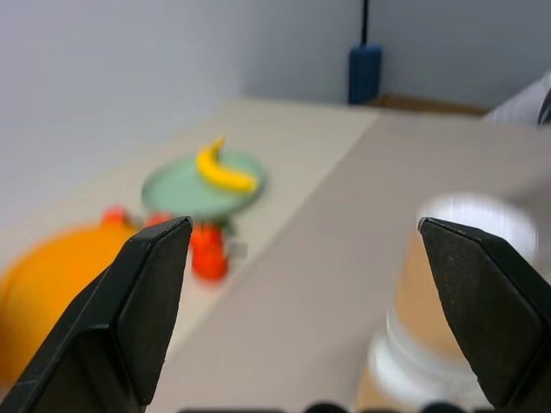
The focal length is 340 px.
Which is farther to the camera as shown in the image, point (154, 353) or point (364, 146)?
point (364, 146)

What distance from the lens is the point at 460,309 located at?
0.275 feet

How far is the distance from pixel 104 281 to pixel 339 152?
22.88 inches

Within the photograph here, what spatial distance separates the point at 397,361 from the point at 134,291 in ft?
0.593

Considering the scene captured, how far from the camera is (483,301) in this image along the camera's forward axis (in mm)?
73

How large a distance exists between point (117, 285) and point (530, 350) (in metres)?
0.077

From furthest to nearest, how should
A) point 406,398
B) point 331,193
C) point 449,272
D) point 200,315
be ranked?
point 331,193 > point 200,315 > point 406,398 > point 449,272

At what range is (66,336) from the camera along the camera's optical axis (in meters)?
0.057

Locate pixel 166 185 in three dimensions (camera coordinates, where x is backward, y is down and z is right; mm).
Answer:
(-549, -34, -176)

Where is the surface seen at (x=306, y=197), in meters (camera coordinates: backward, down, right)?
(-0.502, -0.013, 0.046)

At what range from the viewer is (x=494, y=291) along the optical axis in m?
0.070

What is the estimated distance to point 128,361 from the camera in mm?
63

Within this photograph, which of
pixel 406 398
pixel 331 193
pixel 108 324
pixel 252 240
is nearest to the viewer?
pixel 108 324

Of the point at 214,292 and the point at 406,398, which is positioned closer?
the point at 406,398

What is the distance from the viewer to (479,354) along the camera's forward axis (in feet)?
0.247

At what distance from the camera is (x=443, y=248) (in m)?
0.090

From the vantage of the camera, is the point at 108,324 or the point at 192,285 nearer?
the point at 108,324

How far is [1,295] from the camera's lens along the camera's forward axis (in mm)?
340

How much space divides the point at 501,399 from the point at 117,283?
8.0 centimetres

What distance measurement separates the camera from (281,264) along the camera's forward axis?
0.393 meters

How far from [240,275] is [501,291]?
0.333 meters

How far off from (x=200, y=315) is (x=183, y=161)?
32.4 cm

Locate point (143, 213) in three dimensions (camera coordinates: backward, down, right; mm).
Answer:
(-504, 11, -195)
